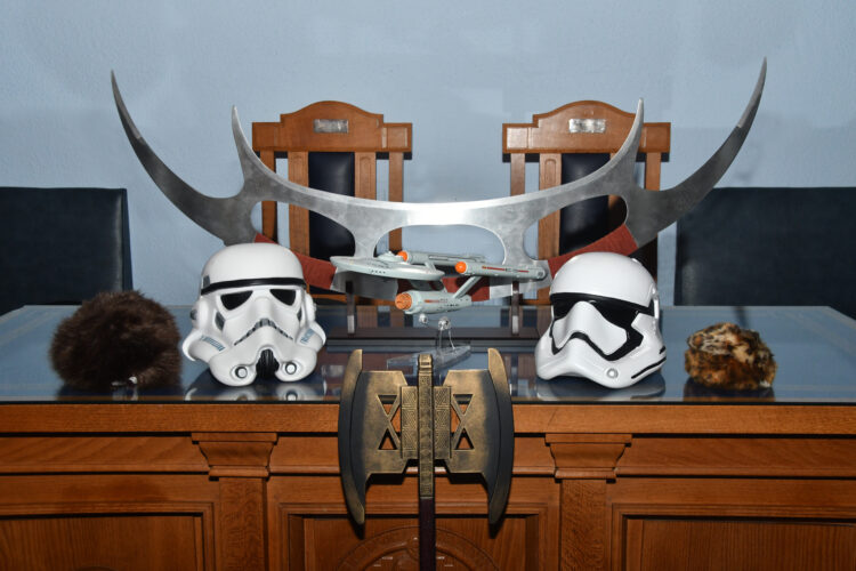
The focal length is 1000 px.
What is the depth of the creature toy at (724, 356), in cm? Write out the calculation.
Endpoints: (684, 356), (774, 356)
Physical size: about 15.3 cm
Apparent size = 774 - 684 = 90 px
Depth = focal length * physical size / apparent size = 1000 * 15.3 / 90 = 170.0 cm
